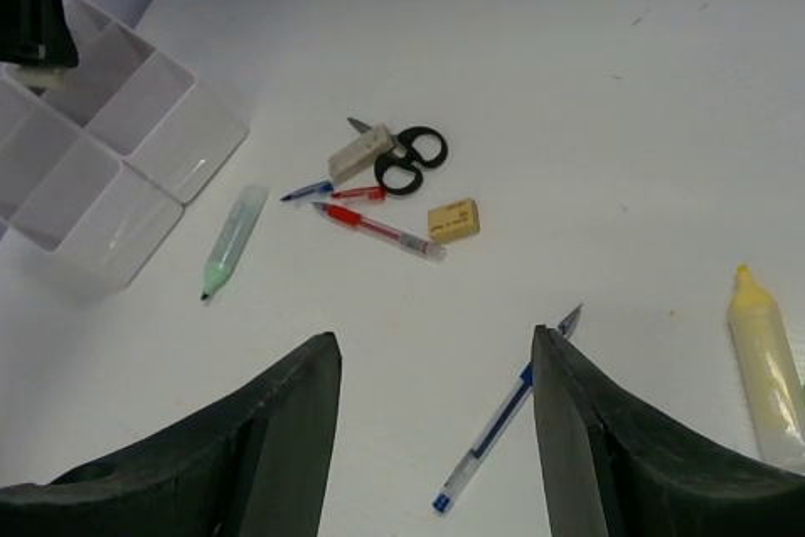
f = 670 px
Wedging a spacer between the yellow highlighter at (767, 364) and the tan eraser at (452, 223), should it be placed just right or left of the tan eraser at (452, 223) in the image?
right
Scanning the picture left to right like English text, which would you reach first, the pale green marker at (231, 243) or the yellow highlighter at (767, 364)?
the pale green marker
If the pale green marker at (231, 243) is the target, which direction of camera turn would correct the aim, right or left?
left
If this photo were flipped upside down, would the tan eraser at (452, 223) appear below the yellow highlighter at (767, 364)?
yes
